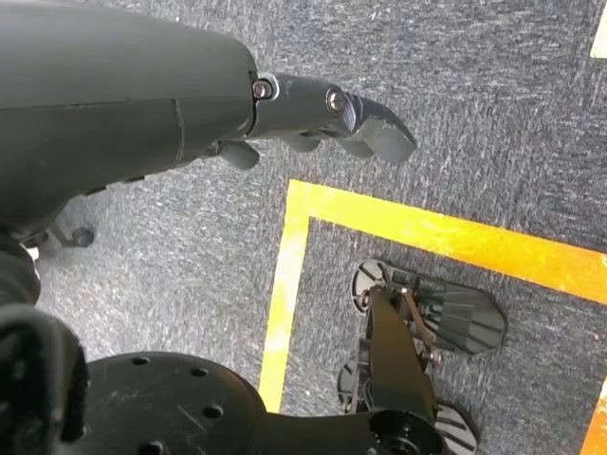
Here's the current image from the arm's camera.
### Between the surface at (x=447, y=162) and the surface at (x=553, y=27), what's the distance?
About 20.1 centimeters apart.

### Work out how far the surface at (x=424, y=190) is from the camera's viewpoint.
Looks like 60.4 centimeters.

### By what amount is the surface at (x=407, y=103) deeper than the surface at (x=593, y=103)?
Approximately 12.2 centimeters.

